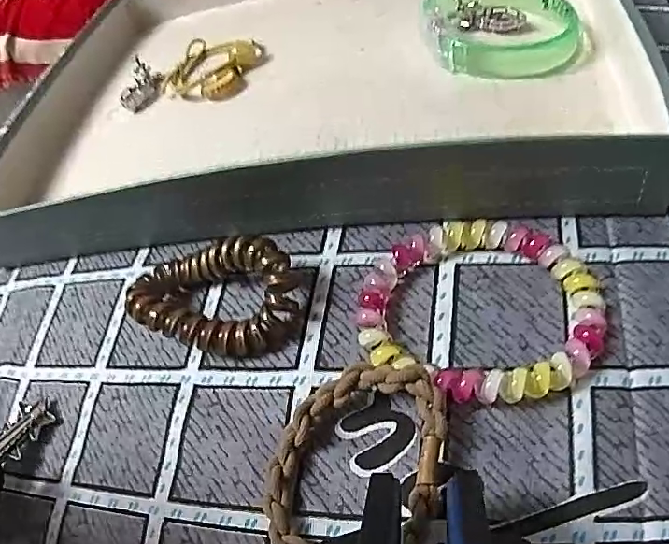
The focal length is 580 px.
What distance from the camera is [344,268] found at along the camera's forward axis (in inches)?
7.38

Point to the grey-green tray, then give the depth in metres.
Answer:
(341, 187), 0.181 metres

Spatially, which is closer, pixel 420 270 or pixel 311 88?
pixel 420 270

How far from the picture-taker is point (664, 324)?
146mm

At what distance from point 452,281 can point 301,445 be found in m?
0.067

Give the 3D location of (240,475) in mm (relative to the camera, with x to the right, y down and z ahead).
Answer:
(-28, 56, 154)

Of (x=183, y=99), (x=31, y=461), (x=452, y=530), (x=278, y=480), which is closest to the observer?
(x=452, y=530)

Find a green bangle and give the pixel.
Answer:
(509, 37)

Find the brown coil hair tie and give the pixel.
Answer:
[220,299]

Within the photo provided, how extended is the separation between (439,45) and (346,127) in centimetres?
6.2

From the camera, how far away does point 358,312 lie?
16.8 centimetres

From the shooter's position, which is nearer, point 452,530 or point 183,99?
point 452,530

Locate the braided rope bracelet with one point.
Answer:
(341,458)

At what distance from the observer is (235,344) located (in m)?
0.173

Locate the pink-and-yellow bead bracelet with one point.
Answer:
(491,318)

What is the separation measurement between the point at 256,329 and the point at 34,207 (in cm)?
11.0

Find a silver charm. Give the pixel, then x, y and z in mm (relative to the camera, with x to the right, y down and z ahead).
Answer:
(140, 91), at (-106, -98, 288)

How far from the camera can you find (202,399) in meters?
0.172

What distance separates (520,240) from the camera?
0.557 feet

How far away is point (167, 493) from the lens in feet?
0.512

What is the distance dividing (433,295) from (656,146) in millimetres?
82

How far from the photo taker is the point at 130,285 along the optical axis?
21.0 centimetres

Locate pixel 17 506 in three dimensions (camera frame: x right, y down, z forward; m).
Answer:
(-0.113, 0.075, 0.166)
